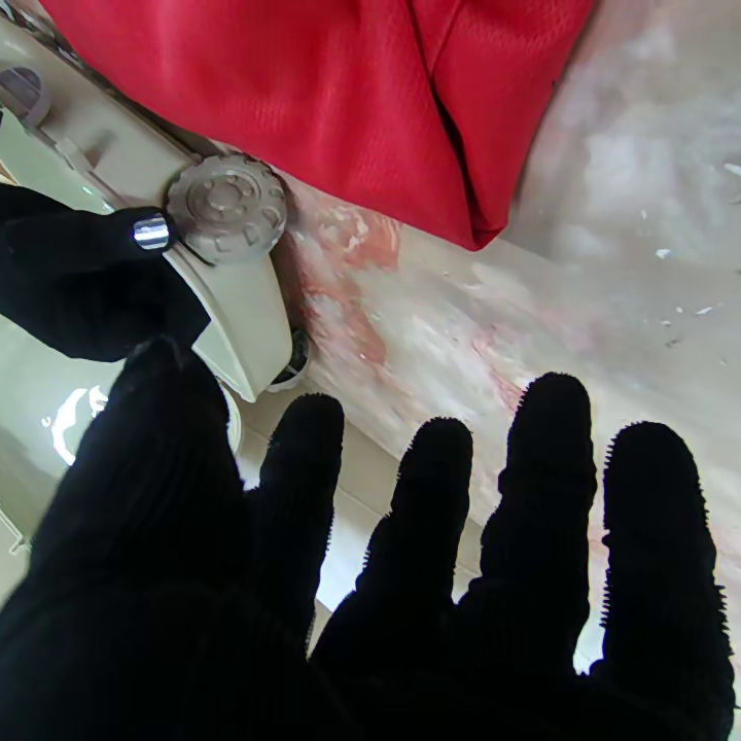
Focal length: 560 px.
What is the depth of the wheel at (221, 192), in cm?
28.0
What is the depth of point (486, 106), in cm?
13.9
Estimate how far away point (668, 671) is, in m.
0.091
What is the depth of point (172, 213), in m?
0.268
